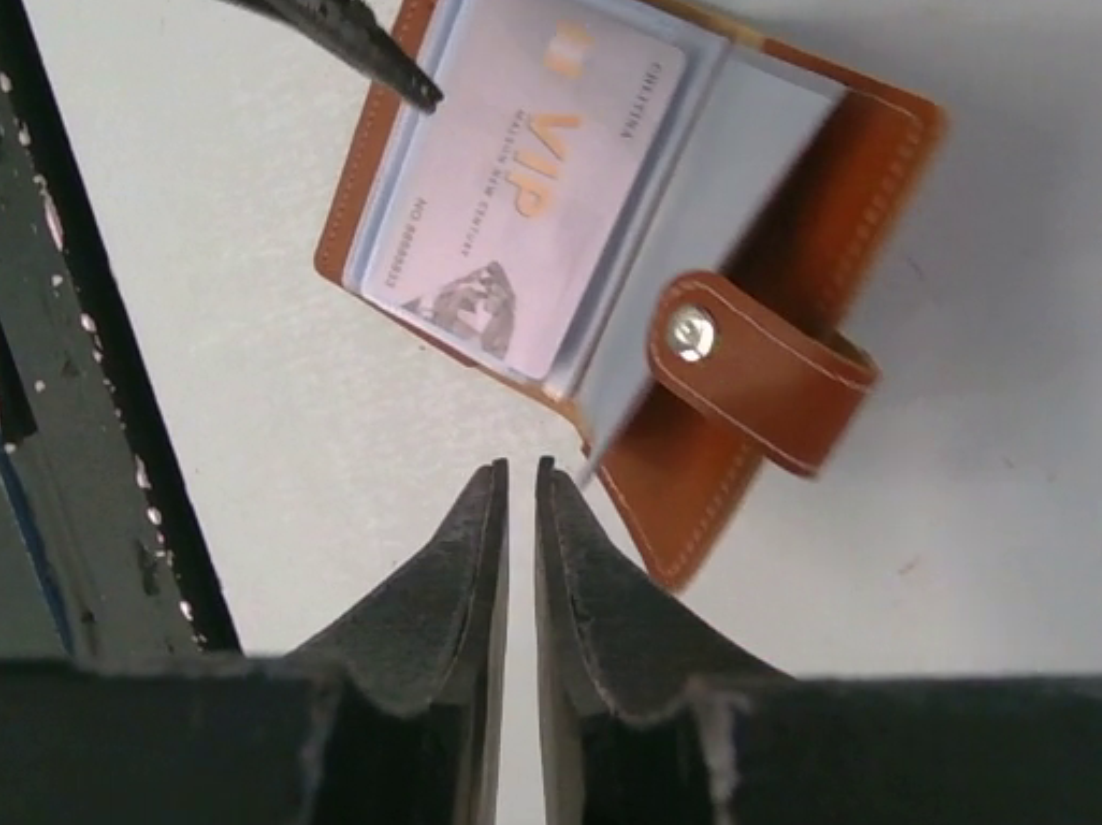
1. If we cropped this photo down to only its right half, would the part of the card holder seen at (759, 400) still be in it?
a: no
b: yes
b: yes
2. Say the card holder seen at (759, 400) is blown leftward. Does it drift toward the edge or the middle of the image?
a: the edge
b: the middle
b: the middle
